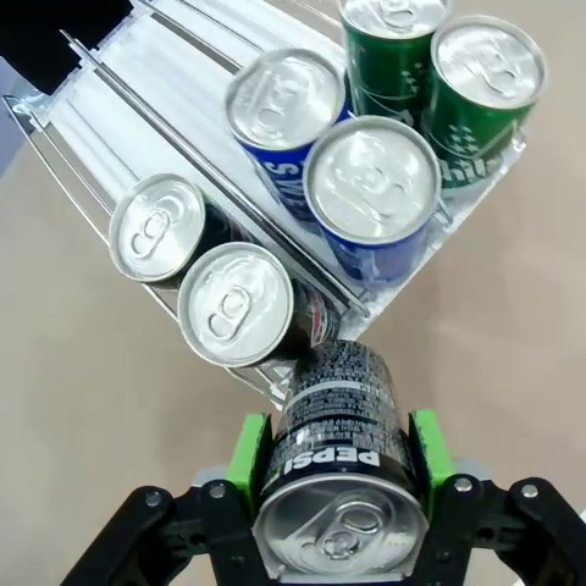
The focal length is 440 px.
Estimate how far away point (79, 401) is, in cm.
31.0
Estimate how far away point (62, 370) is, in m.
0.31
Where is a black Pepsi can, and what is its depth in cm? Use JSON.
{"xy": [337, 469], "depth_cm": 10.2}
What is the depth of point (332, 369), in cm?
16.4
